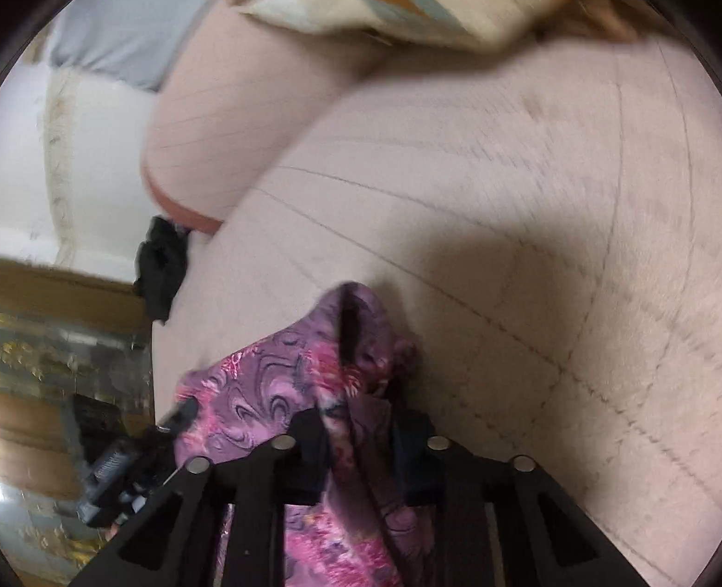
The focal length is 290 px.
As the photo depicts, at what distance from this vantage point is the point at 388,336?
0.108 meters

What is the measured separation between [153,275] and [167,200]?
175mm

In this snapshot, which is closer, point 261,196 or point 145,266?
point 261,196

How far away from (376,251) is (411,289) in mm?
31

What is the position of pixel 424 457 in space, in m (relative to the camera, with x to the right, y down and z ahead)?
(0.018, 0.046, 0.069)

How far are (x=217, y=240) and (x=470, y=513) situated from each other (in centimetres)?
44.1

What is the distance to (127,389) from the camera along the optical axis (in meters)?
0.826

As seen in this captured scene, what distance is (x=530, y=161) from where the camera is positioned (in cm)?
8.7

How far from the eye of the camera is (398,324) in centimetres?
11.8

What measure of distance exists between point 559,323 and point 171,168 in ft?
1.505

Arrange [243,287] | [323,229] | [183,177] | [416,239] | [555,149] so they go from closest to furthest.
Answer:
[555,149]
[416,239]
[323,229]
[243,287]
[183,177]

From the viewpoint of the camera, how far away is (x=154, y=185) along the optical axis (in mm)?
346

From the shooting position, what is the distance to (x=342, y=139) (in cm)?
19.4

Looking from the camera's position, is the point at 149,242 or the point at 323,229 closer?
the point at 323,229

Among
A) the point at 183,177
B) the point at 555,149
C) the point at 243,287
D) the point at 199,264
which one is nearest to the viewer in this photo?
the point at 555,149

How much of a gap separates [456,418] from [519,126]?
12.1 cm

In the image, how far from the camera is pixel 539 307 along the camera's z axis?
0.257ft

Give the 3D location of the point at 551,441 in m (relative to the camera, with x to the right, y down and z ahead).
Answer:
(0.059, 0.044, 0.064)

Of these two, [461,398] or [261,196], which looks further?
[261,196]

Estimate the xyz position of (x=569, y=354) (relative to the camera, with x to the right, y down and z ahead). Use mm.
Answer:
(64, 17, 68)

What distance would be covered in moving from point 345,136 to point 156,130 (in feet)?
1.061

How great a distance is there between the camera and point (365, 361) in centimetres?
10.4

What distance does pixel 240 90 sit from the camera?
226mm
